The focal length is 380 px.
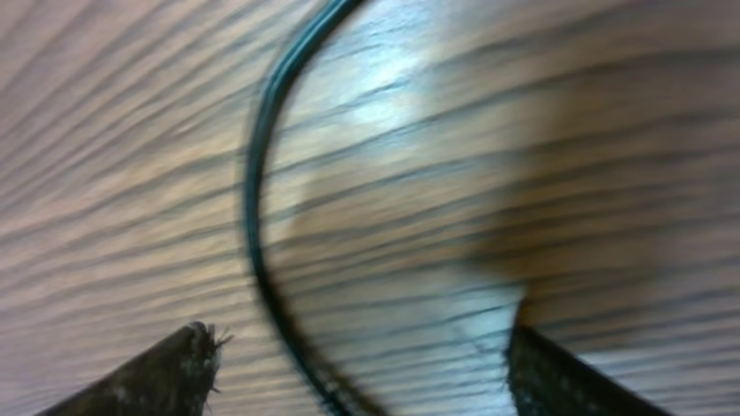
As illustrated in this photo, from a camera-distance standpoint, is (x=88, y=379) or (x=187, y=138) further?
(x=88, y=379)

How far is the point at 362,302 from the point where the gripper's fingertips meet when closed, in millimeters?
16

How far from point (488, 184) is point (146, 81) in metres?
0.095

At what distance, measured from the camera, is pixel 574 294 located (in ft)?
0.296

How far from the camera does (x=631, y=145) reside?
0.076 m

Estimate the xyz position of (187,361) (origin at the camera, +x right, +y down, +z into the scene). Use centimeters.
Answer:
(-3.6, 3.2, 7.6)

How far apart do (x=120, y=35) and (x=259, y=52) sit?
1.63 inches

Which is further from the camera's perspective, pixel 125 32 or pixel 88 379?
pixel 88 379

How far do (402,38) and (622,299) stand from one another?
7.9cm

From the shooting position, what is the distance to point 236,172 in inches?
4.12

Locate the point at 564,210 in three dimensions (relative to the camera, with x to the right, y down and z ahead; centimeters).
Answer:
(4.5, 0.1, 8.4)

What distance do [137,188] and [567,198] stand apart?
12.1 cm

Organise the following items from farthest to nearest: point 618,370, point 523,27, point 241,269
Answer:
1. point 241,269
2. point 618,370
3. point 523,27

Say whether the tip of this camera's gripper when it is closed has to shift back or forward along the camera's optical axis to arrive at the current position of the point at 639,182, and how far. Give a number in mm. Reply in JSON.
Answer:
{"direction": "back", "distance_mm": 17}

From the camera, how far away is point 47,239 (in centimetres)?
13.6

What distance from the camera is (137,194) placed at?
0.117 metres

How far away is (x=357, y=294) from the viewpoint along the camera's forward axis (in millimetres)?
108

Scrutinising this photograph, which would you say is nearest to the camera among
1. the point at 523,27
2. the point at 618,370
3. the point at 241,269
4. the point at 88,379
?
the point at 523,27

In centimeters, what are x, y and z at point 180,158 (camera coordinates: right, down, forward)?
(-5.4, -1.4, 10.8)

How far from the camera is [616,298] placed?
88mm

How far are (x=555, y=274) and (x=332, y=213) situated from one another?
5.8 cm

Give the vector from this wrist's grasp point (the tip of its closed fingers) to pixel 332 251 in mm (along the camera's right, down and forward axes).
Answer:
(-9, -22, 10)

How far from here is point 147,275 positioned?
12.9 centimetres

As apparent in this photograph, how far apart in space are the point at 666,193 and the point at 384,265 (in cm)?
6.6

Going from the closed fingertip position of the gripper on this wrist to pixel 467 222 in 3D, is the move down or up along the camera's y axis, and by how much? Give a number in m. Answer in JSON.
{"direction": "up", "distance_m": 0.031}

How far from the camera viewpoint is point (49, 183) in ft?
0.413

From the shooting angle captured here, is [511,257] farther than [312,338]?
No
